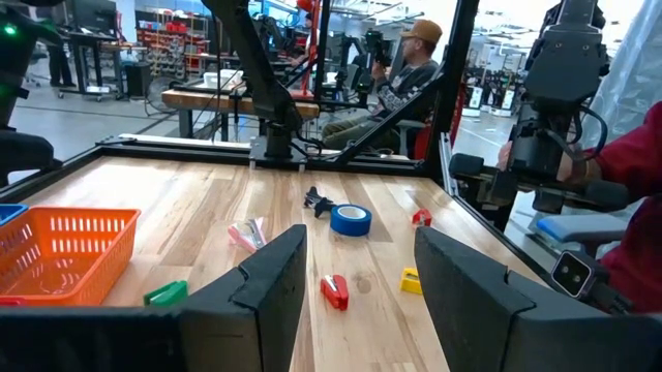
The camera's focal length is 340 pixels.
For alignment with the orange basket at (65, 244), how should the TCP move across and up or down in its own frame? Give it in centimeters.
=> Left by 31.3 centimeters, down by 13.1 centimeters.
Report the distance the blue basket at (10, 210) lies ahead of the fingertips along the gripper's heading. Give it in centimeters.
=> About 21.8 centimeters.
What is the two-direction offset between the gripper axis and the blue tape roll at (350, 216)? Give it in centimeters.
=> Right by 1.4 centimeters, down by 16.4 centimeters.
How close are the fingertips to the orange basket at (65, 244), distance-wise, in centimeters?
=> About 41.1 centimeters.
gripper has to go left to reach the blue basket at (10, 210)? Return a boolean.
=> True
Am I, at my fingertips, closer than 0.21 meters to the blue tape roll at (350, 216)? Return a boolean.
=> False
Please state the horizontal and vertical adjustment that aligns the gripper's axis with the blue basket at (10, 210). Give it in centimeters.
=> Left by 34.6 centimeters, down by 8.3 centimeters.
